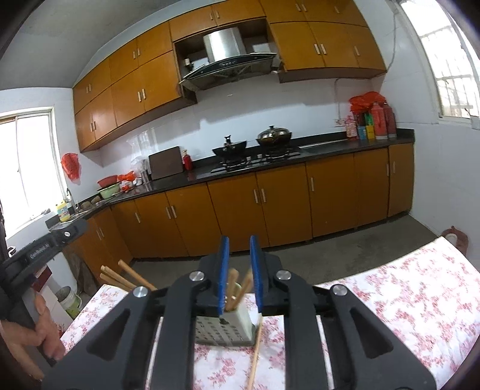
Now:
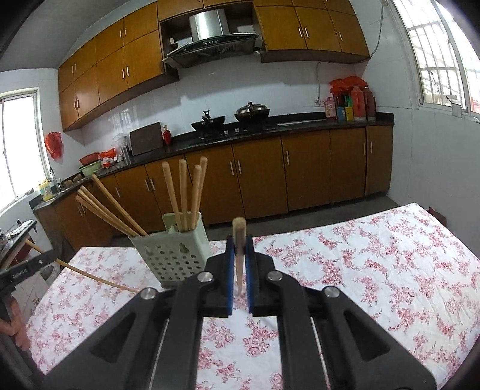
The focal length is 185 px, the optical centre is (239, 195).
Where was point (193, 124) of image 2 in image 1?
[214, 150]
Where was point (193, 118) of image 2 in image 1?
[213, 142]
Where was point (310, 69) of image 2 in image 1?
[328, 87]
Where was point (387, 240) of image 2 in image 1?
[417, 286]
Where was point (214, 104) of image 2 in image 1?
[234, 128]
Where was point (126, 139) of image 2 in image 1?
[145, 162]
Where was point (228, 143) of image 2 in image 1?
[252, 171]
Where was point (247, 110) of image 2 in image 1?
[269, 135]
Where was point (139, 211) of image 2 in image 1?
[160, 237]
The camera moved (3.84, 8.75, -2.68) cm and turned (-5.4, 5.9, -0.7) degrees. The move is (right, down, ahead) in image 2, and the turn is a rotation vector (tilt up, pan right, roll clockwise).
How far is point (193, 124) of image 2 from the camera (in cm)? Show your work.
In image 1: (214, 150)
Lens distortion: too large to triangulate
Estimated depth ≈ 150.2 cm
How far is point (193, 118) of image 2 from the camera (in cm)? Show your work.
In image 1: (213, 142)
Lens distortion: too large to triangulate
Estimated depth ≈ 178.0 cm
